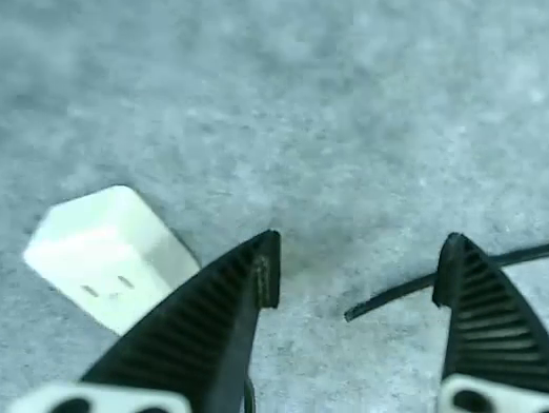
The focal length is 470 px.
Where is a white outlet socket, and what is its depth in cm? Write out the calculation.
Position in the image: (100, 244)
Opposite edges: (64, 294), (153, 213)
Size in the image = √((153 - 64)² + (294 - 213)²) = 120 px
Actual size ≈ 3.5 cm
Depth = focal length × actual size / size in the image = 470 × 3.5 / 120 = 13.7 cm
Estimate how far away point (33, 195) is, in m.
0.133
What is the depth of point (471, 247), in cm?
11.3
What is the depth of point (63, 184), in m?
0.130
